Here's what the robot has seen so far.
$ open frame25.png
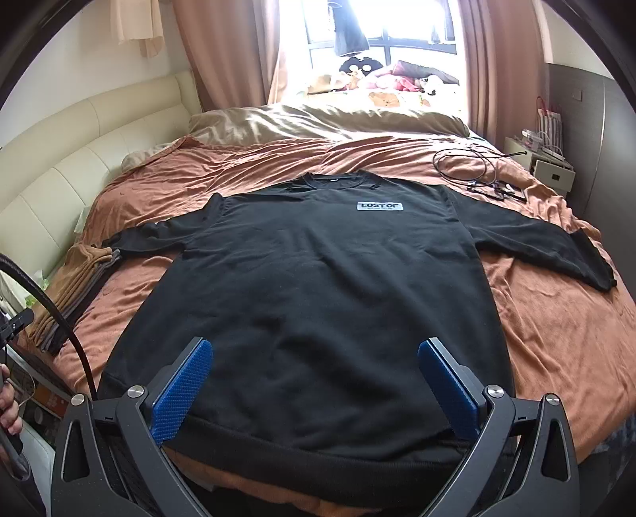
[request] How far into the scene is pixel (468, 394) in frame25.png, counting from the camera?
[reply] 6.7 cm
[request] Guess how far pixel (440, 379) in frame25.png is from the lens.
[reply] 8.7 cm
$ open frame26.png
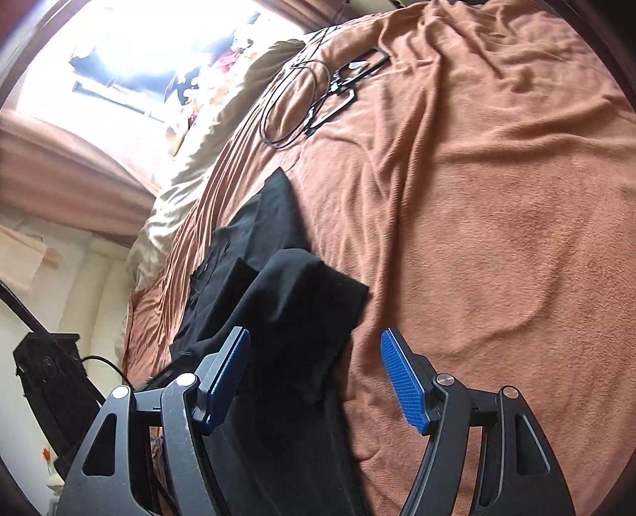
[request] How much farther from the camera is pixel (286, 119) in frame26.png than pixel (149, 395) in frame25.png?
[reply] 37.5 cm
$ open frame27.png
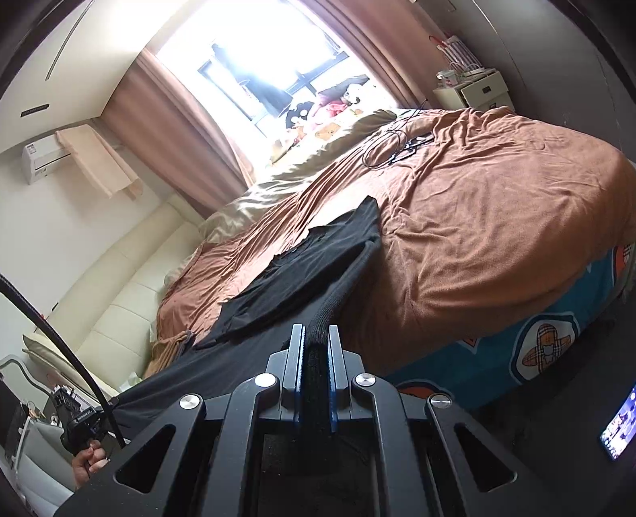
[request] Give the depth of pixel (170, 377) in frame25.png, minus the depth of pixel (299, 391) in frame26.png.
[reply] -12.2 cm
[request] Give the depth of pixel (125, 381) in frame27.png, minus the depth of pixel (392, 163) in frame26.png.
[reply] 67.1 cm
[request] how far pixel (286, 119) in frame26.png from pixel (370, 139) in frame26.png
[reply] 26.9 cm
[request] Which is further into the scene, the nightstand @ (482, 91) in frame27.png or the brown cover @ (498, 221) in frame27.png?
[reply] the nightstand
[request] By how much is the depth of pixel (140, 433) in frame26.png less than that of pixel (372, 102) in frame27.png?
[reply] 167.2 cm
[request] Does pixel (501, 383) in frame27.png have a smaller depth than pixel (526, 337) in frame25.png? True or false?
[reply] false
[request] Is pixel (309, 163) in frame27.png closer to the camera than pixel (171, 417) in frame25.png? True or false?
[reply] false
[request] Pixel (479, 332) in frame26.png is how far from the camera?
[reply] 12.4 cm
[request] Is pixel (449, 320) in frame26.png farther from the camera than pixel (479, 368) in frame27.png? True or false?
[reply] false
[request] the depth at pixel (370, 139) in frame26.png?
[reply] 25.4 cm
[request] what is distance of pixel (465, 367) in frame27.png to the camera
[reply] 34.3 cm
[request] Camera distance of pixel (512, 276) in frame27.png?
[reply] 24.8 cm
